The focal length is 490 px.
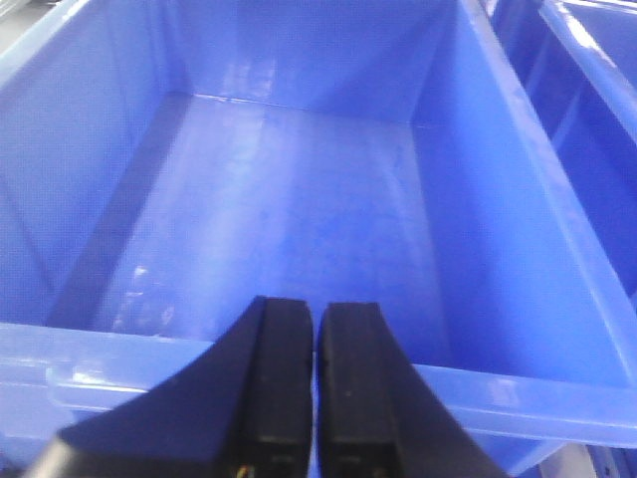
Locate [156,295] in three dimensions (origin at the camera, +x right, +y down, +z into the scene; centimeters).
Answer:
(-12.1, 6.3, 39.6)

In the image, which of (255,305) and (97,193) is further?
(97,193)

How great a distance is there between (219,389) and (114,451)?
21 millimetres

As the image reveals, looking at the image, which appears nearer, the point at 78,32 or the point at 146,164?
the point at 78,32

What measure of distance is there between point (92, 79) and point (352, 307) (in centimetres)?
36.9

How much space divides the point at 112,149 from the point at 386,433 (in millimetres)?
443

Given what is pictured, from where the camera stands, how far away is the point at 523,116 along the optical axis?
0.342 metres

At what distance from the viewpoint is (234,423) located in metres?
0.067

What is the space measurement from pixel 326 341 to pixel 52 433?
176mm

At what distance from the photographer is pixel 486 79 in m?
0.400

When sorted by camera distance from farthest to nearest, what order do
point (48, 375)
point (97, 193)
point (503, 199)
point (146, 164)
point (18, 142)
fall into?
1. point (146, 164)
2. point (97, 193)
3. point (503, 199)
4. point (18, 142)
5. point (48, 375)

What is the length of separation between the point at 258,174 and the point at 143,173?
115mm

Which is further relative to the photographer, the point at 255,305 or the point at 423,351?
the point at 423,351

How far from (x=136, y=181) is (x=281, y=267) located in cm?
17.4

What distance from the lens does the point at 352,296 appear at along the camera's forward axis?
41.9 cm

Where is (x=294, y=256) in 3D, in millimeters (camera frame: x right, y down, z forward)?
(-12, 35, 443)

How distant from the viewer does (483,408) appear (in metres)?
0.182

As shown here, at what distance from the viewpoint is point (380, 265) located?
44.8 cm

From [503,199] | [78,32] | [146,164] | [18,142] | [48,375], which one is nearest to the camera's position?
[48,375]

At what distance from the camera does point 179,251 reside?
43.0 centimetres

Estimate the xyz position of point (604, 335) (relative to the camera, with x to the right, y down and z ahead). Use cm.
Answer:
(13.2, 5.2, 21.9)

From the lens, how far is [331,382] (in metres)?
0.083

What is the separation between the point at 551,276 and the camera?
0.267 metres
